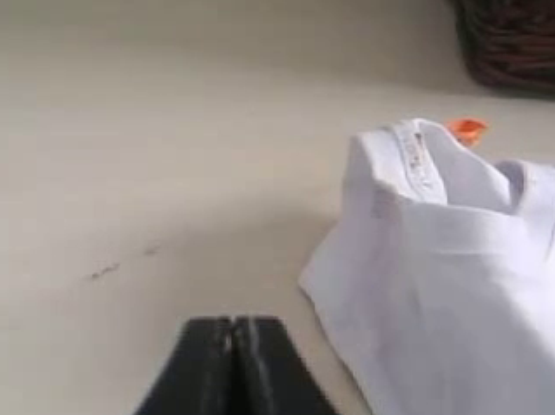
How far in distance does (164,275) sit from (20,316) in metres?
0.064

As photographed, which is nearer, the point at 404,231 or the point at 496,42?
the point at 404,231

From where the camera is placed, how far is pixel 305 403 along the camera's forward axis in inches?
3.66

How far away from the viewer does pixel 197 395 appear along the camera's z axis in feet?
0.308

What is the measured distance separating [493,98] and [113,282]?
259mm

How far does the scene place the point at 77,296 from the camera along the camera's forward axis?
1.210 ft

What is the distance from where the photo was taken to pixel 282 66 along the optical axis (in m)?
0.530

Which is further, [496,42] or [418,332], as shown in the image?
[496,42]

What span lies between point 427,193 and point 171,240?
0.126m

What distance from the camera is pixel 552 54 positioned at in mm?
492

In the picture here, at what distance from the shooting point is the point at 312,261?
0.385 m

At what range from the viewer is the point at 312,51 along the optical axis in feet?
1.796

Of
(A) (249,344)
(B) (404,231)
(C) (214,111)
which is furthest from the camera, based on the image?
(C) (214,111)

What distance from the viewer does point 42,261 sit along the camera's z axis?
0.384m

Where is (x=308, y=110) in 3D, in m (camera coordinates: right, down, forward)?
(0.018, -0.056, 0.492)

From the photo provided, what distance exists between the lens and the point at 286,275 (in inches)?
15.15

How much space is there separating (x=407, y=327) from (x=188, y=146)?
178 millimetres

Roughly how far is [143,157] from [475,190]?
0.612 feet

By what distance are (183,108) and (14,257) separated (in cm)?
14.6

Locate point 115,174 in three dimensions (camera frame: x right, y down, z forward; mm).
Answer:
(-83, -17, 437)

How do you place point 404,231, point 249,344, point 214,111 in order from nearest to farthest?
point 249,344 → point 404,231 → point 214,111

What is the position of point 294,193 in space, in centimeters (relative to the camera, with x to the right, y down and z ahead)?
(0.9, -0.7, 43.2)

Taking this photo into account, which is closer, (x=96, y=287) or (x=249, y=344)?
(x=249, y=344)
